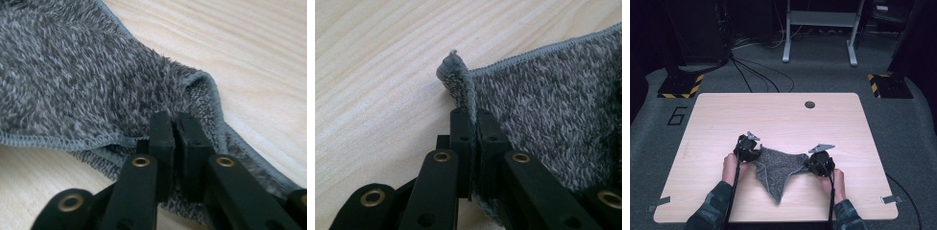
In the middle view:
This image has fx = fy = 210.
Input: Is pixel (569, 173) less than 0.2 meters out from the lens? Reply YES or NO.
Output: YES
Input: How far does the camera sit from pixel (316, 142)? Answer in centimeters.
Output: 10.7 centimeters
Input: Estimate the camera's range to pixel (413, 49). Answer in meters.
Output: 0.129 meters
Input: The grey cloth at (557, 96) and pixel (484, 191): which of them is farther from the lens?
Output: the grey cloth at (557, 96)
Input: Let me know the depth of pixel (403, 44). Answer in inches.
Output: 5.1 inches
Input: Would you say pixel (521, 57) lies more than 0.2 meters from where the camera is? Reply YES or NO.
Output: NO
